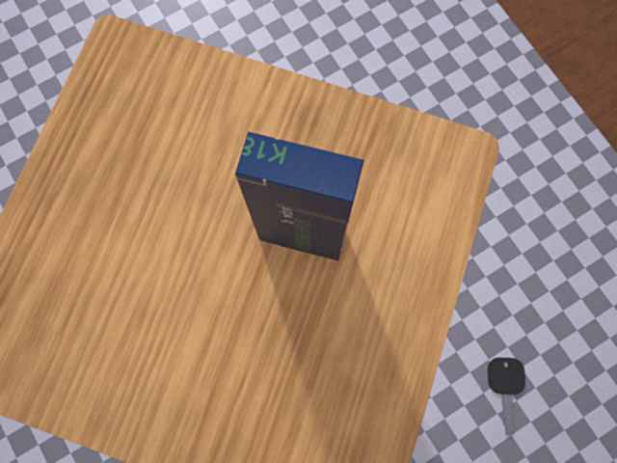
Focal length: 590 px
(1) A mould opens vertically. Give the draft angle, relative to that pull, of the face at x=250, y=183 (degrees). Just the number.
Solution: 0
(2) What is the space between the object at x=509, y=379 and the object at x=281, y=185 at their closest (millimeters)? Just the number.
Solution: 139
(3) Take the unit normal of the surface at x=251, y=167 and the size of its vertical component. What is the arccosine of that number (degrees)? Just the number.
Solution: 0
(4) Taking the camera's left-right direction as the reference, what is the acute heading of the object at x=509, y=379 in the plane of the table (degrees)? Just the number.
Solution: 87
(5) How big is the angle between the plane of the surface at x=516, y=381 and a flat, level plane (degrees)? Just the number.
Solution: 0
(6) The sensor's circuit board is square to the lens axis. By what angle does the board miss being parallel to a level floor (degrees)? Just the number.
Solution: 14
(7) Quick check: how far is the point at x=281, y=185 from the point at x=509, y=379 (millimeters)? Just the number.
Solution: 251
